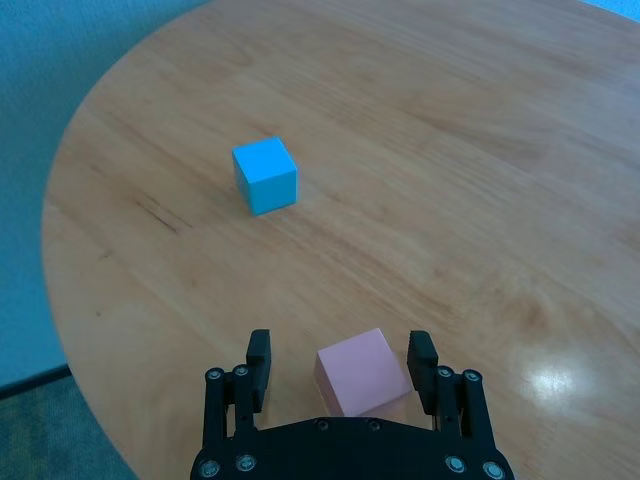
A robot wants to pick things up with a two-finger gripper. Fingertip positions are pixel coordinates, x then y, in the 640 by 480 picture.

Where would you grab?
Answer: [[225, 198], [304, 174]]

